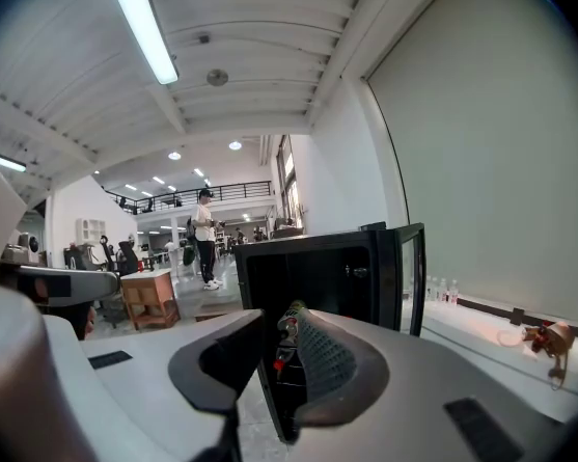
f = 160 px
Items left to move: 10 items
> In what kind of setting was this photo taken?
A large indoor workspace
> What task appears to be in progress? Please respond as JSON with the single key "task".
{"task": "using a gripper at an open black box-shaped appliance"}
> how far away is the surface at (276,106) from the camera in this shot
Around 7 feet.
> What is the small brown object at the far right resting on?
The small brown object is on a white surface.
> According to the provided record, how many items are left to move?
10 items
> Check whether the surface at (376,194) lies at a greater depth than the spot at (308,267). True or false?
true
